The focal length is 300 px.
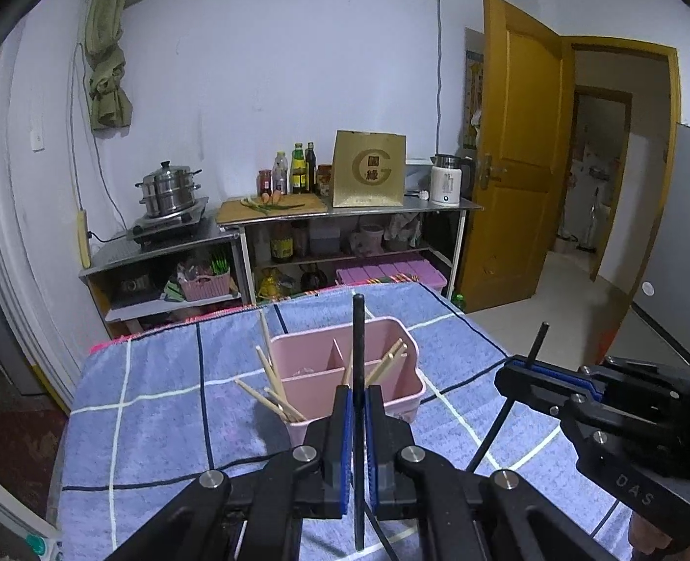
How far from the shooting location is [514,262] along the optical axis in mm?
1727

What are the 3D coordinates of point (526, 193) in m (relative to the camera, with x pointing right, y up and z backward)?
(1.059, 0.550, -1.502)

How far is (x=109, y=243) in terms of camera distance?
1110mm

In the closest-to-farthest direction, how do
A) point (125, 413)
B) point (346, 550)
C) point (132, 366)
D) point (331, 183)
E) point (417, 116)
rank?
point (346, 550)
point (125, 413)
point (132, 366)
point (331, 183)
point (417, 116)

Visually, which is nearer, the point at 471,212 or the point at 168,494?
the point at 168,494

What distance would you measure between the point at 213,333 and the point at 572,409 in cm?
55.1

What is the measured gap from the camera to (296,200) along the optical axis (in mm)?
1291

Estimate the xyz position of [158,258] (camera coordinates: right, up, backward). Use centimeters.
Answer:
(-82.7, 12.1, -115.7)

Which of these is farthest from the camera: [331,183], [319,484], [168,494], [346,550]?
[331,183]

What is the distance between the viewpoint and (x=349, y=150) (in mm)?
1099

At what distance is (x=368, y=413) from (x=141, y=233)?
1222 mm

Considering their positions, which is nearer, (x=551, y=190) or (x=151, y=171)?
(x=151, y=171)

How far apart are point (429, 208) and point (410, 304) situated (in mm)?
787

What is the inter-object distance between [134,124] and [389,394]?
5.465 feet

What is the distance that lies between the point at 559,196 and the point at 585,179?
200.2 centimetres

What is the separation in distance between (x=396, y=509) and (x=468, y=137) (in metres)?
1.991

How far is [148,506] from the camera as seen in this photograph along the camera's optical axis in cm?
22.8

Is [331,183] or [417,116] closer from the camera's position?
[331,183]

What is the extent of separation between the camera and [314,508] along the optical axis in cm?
6.1

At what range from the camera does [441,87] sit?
1.453 meters

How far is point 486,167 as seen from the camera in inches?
52.80

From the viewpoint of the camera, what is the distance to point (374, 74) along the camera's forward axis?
4.422ft

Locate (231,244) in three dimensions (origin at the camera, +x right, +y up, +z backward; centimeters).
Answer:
(-47.1, 15.8, -118.8)
